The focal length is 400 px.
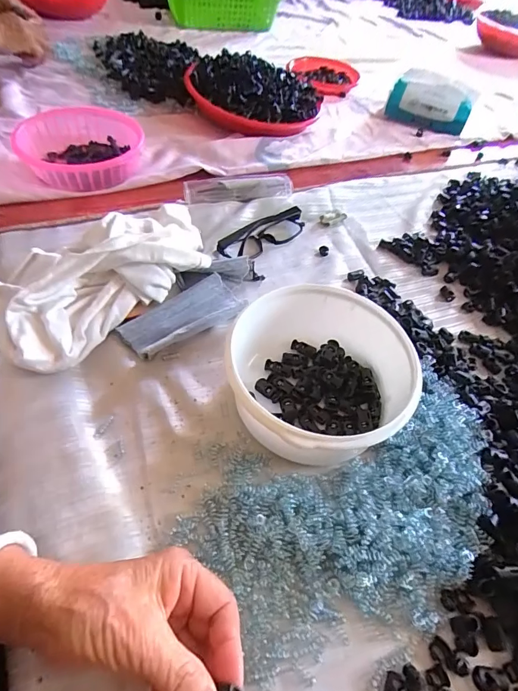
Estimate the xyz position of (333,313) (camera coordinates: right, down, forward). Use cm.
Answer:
(7.3, -3.1, 39.3)

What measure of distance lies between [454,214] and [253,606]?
57.1cm

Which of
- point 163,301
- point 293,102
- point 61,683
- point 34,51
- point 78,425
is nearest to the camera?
point 61,683

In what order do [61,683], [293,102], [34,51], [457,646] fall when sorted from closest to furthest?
[61,683] → [457,646] → [293,102] → [34,51]

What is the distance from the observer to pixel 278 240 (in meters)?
0.54

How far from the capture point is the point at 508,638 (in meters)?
0.28

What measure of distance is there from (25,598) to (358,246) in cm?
50.8

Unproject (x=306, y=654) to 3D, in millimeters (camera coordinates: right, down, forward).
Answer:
(32, 208, 269)

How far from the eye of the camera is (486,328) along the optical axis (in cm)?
47.0

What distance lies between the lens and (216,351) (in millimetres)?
417

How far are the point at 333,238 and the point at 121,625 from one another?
19.29 inches

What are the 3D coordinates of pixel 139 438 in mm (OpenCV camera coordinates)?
(-106, 82, 355)

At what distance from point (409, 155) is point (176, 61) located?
22.97 inches

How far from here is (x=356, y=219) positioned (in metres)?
0.59

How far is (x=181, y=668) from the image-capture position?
0.673 feet

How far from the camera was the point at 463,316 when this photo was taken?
0.48 m

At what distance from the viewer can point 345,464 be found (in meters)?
0.34

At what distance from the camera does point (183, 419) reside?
1.210 feet

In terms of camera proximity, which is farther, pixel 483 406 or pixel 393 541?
pixel 483 406

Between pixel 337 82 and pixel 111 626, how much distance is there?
3.599ft

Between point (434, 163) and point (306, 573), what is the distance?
73.5 centimetres

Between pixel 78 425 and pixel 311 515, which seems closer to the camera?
pixel 311 515

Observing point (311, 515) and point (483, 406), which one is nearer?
point (311, 515)
